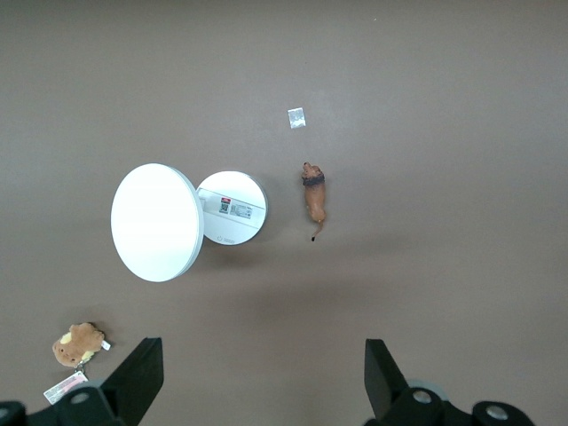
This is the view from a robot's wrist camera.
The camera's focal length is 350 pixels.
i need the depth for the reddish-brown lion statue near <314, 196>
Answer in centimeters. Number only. 51.7
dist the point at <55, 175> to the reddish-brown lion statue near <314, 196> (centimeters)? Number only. 43.9
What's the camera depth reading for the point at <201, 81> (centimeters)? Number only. 55.2
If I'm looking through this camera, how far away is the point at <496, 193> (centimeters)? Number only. 56.0
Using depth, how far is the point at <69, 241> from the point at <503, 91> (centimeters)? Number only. 76.0
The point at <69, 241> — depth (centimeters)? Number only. 58.9
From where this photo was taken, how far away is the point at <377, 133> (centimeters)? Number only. 55.4
